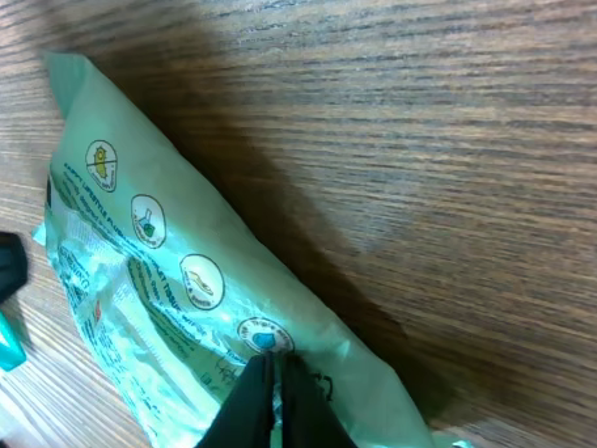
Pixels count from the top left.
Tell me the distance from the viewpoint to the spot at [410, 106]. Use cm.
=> 7.4 cm
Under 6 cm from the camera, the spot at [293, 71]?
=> no
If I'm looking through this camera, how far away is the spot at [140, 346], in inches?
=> 4.2 in
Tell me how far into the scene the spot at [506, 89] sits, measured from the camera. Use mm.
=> 65 mm
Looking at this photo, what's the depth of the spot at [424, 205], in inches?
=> 3.1 in
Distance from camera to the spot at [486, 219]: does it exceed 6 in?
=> no
